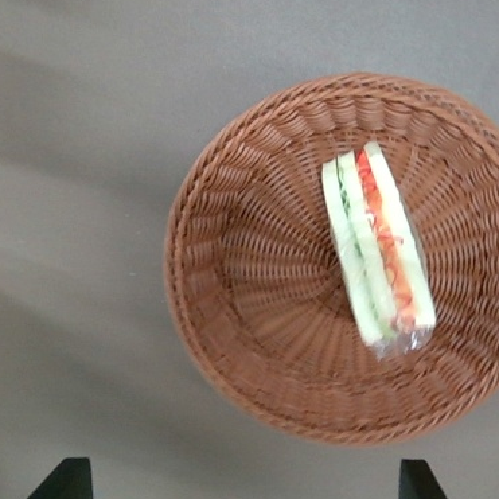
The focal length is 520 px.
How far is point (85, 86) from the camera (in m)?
0.420
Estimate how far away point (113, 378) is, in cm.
50.6
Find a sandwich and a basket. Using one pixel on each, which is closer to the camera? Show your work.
Sandwich: pixel (375, 258), depth ~ 34.6 cm
Basket: pixel (245, 318), depth ~ 46.1 cm
Comparison: 34.6 < 46.1
Closer: sandwich
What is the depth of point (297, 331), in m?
0.460
